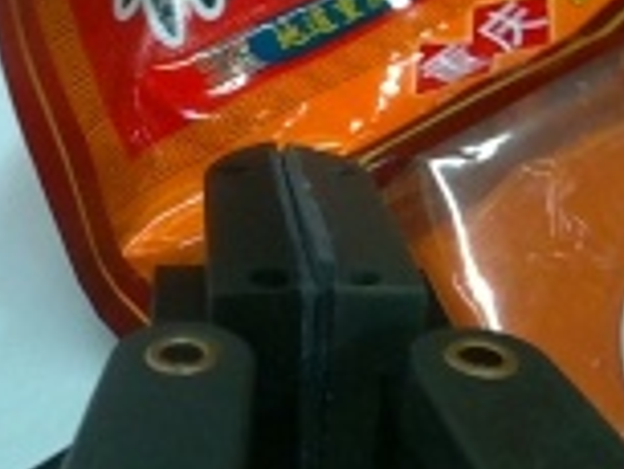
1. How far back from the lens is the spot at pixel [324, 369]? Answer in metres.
About 0.079 metres from the camera.
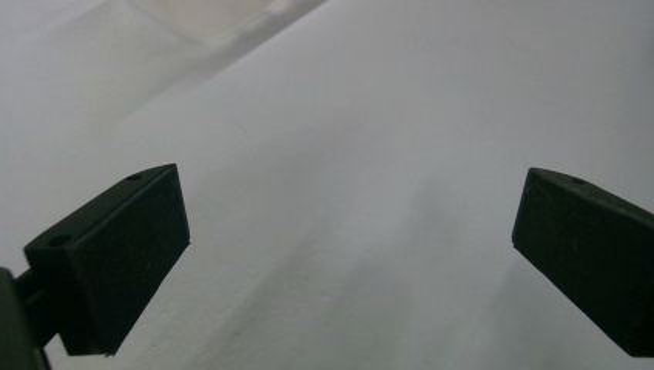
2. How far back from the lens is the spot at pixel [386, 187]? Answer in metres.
About 0.147 metres from the camera.
